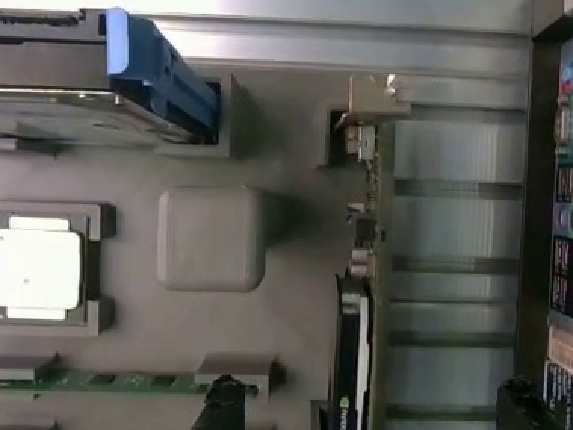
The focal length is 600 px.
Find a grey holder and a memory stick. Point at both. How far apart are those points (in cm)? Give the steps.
Grey holder: pixel (212, 239), depth ≈ 16.4 cm
Memory stick: pixel (91, 379), depth ≈ 29.1 cm
Gap across the image ≈ 11.5 cm
Depth gap = 29.1 - 16.4 = 12.7 cm
Distance = √(gap across the image² + depth gap²) = √(11.5² + 12.7²) = 17.1 cm
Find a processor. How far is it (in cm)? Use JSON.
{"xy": [37, 268], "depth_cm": 28.4}
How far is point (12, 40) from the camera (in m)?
0.151
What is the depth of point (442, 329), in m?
0.317
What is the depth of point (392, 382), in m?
0.317
